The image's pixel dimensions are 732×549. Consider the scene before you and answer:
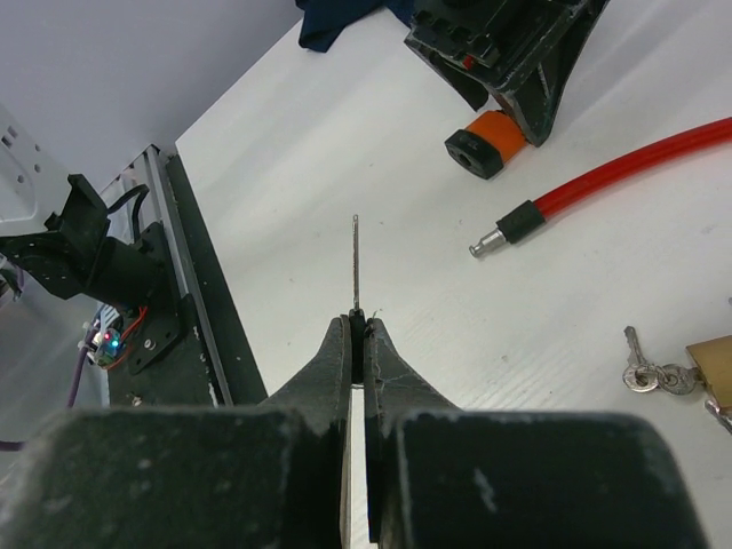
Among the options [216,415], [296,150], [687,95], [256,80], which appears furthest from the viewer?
[256,80]

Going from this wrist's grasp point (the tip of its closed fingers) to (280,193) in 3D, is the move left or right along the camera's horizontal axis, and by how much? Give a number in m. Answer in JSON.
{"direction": "left", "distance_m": 0.083}

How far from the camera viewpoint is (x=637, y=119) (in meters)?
0.281

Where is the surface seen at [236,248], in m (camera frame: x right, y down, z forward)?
(-0.129, -0.027, 0.443)

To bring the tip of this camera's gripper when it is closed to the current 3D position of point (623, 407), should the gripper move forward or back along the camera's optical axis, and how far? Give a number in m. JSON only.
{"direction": "forward", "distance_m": 0.065}

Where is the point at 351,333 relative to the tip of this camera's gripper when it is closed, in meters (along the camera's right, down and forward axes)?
(-0.002, -0.001, -0.023)

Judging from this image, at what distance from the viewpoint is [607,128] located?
28.9cm

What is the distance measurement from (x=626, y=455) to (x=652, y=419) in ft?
0.705

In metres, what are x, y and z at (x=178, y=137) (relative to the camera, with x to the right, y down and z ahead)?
(-0.294, -0.218, 0.699)

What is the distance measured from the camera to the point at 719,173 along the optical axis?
24.1cm

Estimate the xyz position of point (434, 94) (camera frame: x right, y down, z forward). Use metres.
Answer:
(0.061, -0.162, 0.396)

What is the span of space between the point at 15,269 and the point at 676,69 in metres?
0.869

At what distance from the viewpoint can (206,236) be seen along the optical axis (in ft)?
1.607

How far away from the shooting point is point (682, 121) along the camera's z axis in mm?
266

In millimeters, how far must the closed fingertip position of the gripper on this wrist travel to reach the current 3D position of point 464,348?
139

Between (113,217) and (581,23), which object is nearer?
(581,23)

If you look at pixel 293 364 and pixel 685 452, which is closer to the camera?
pixel 685 452

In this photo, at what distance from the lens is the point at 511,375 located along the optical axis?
0.249 meters

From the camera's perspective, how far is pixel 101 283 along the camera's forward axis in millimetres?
414

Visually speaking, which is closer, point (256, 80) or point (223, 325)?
point (223, 325)

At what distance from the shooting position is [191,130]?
633mm

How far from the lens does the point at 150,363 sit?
1.355 feet

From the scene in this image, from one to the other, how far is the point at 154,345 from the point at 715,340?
0.417m

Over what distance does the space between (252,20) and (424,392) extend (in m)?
0.699

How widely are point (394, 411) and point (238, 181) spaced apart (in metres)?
0.468

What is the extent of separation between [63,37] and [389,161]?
49.1 centimetres

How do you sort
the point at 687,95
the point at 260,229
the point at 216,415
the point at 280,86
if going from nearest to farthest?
the point at 216,415, the point at 687,95, the point at 260,229, the point at 280,86
